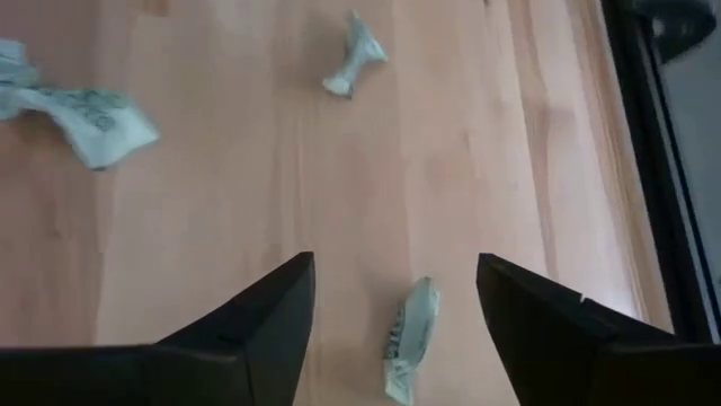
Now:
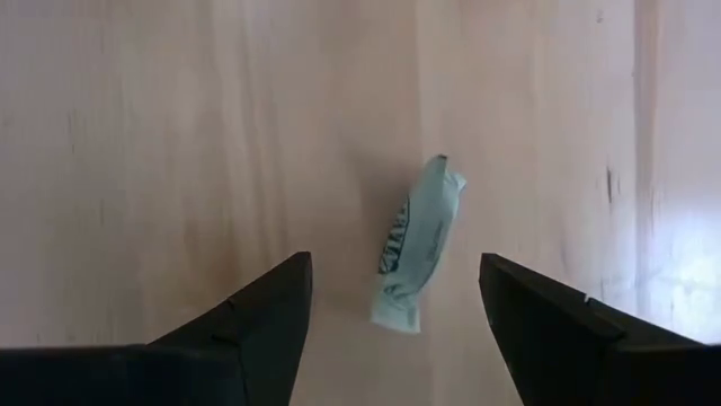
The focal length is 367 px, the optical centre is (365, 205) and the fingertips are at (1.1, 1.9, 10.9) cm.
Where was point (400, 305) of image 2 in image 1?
[400, 383]
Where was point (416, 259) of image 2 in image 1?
[410, 349]
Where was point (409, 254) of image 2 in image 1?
[405, 345]
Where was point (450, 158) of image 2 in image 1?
[432, 279]
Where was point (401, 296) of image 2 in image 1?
[402, 375]
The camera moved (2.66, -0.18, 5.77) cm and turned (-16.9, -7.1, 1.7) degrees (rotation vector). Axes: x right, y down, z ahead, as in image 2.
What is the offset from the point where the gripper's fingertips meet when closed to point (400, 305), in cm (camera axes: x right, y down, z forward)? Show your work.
In image 1: (400, 383)
Lens distortion: small
Without the rotation = (400, 383) rotated by (16.9, 7.1, -1.7) degrees = (445, 263)
Disparity in x = 445 − 400 = 45 px
Pixels from centre = 445 − 365 = 80 px
Depth = (focal length × move right − pixels from centre × move ahead) / disparity = (367 × 2.66 − 80 × 5.77) / 45 = (976.22 − 461.6) / 45 = 514.62 / 45 = 11.4 cm
Right of the camera = (x − centre x) × depth / focal length = (400 − 365) × 11.4 / 367 = 1.1 cm
Down from the camera = (y − centre y) × depth / focal length = (305 − 205) × 11.4 / 367 = 3.1 cm
From the fingertips = (right, down, depth) − fingertips = (1.1, 3.1, 11.4) − (1.1, 1.9, 10.9) = (0.0, 1.2, 0.5) cm
Would the fingertips close on that exact spot? maybe
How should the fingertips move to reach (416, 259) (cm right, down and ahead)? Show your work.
In image 1: (410, 349)
Lens distortion: small
Without the rotation = (410, 349) rotated by (16.9, 7.1, -1.7) degrees = (455, 234)
Disparity in x = 455 − 416 = 39 px
Pixels from centre = 455 − 365 = 90 px
Depth = (focal length × move right − pixels from centre × move ahead) / disparity = (367 × 2.66 − 90 × 5.77) / 39 = (976.22 − 519.3) / 39 = 456.92 / 39 = 11.7 cm
Right of the camera = (x − centre x) × depth / focal length = (416 − 365) × 11.7 / 367 = 1.6 cm
Down from the camera = (y − centre y) × depth / focal length = (259 − 205) × 11.7 / 367 = 1.7 cm
From the fingertips = (right, down, depth) − fingertips = (1.6, 1.7, 11.7) − (1.1, 1.9, 10.9) = (0.5, -0.2, 0.8) cm
Would the fingertips close on that exact spot? maybe
